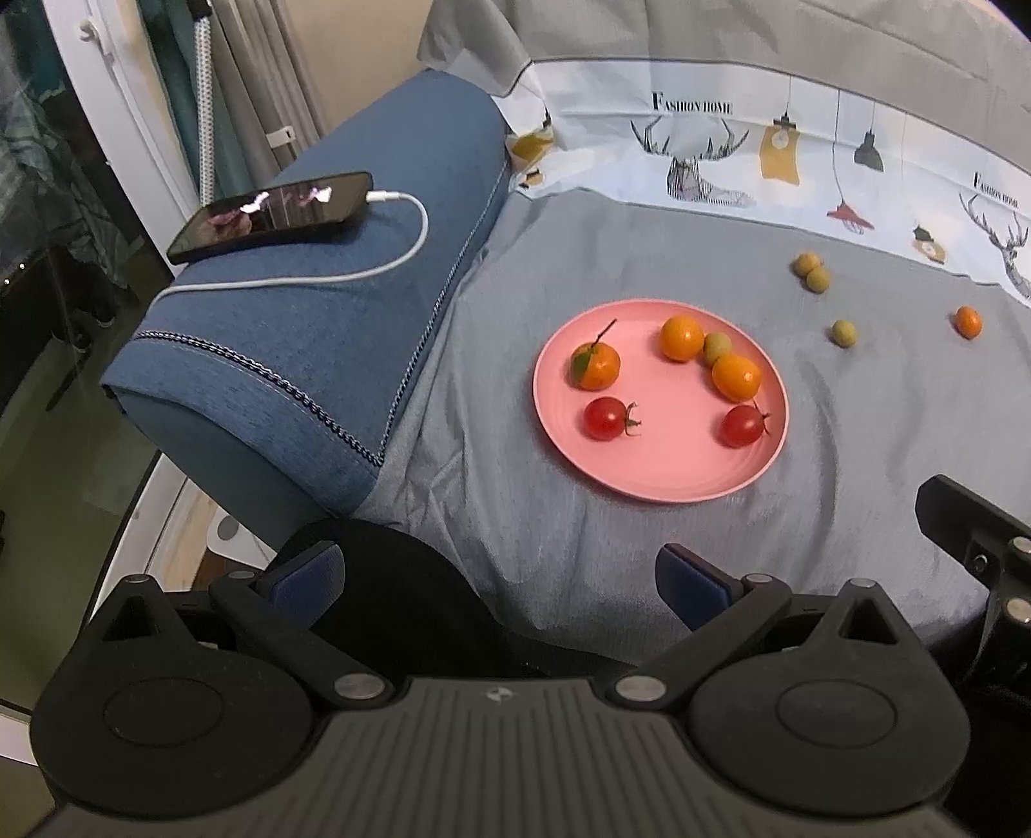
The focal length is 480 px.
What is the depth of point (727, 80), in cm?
48.4
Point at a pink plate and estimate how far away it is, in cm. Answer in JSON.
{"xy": [674, 461], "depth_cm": 32.9}
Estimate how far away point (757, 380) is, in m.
0.34
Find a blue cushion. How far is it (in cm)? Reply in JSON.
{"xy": [302, 374], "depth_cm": 25.4}
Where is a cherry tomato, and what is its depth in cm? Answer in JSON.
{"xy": [606, 417], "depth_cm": 33.2}
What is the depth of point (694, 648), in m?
0.07
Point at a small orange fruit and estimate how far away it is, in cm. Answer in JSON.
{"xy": [735, 376], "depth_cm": 34.0}
